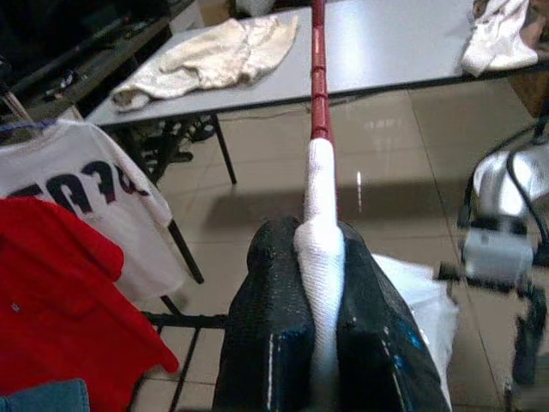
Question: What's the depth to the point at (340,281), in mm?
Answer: Close to 65 millimeters.

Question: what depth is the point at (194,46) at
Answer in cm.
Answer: 92 centimeters, roughly.

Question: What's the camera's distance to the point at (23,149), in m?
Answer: Maybe 0.62 meters.

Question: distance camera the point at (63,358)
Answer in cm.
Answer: I'd estimate 71 centimeters.

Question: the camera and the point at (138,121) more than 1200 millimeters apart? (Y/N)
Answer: N

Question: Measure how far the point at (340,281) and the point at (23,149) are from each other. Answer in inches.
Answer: Around 29 inches.

